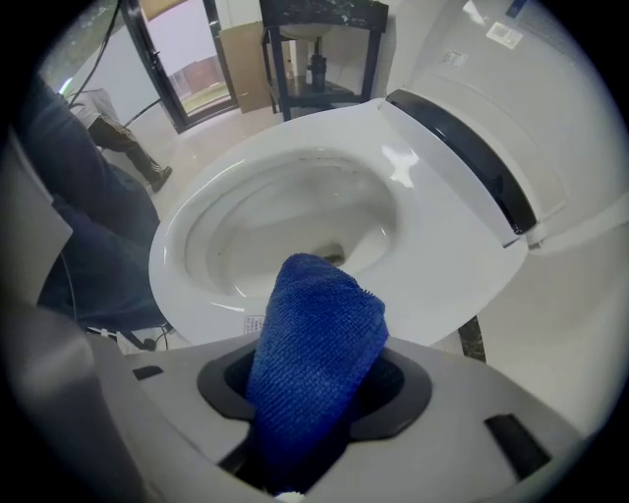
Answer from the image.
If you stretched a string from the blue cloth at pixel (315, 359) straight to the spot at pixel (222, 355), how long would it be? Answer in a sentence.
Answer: A string stretched from the blue cloth at pixel (315, 359) to the spot at pixel (222, 355) would measure 42 millimetres.
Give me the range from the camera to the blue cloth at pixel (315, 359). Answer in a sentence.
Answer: The distance between the lens and the blue cloth at pixel (315, 359) is 49 millimetres.
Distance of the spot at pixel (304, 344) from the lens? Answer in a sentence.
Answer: The distance between the lens and the spot at pixel (304, 344) is 52 millimetres.
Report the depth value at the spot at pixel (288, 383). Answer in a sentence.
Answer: Seen from the camera, the spot at pixel (288, 383) lies at a depth of 44 millimetres.
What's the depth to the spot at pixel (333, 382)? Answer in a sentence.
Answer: The image puts the spot at pixel (333, 382) at a depth of 45 millimetres.
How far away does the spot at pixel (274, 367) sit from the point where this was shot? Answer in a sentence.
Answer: The camera is separated from the spot at pixel (274, 367) by 48 millimetres.
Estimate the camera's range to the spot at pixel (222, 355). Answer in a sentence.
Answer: From where the picture was taken, the spot at pixel (222, 355) is about 52 millimetres away.
